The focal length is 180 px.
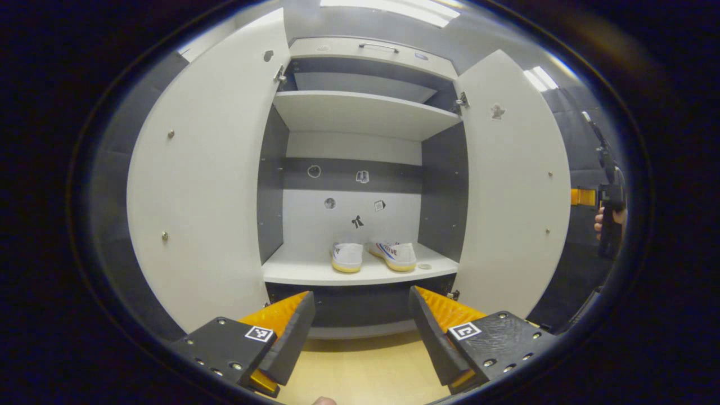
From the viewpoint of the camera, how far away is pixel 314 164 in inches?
23.97

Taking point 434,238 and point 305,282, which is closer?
point 305,282

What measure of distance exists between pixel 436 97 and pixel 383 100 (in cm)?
28.4

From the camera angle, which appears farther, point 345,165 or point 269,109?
point 345,165

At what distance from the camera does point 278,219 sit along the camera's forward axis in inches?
21.16

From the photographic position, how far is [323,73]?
418 millimetres

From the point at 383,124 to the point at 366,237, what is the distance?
451 millimetres

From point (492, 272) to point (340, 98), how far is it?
0.601 meters

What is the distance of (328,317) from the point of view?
1.376 feet

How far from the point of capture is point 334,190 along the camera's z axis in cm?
62.3

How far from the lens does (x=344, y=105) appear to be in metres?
0.409

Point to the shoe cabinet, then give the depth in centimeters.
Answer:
[360,116], 47.4 centimeters

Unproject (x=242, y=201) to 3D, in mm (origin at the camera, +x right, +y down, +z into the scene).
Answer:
(-219, -6, 284)

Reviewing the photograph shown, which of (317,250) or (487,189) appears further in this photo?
(317,250)

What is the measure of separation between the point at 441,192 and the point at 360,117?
372 mm

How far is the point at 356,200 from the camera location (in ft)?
2.083

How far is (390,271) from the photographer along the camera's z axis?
0.411m

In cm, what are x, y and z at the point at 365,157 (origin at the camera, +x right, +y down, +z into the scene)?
(1.8, -19.2, 63.2)
